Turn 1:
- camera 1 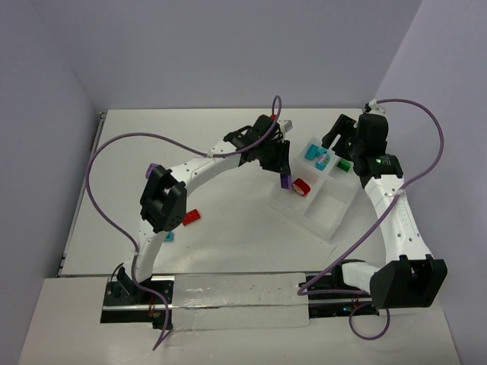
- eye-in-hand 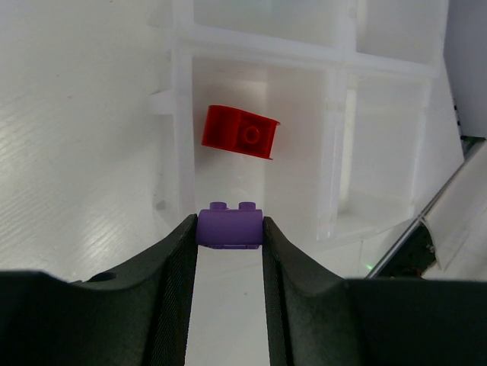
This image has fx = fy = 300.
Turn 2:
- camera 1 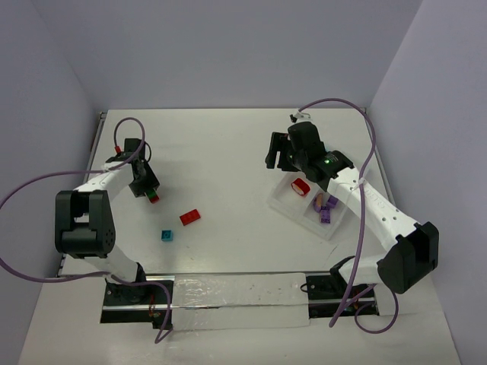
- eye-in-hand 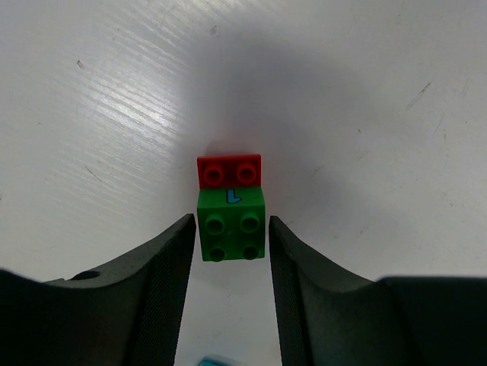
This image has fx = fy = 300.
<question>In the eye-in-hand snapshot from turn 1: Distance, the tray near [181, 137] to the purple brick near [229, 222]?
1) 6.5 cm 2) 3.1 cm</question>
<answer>1) 6.5 cm</answer>
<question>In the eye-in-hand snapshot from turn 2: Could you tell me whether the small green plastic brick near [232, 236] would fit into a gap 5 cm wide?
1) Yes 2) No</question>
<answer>1) Yes</answer>
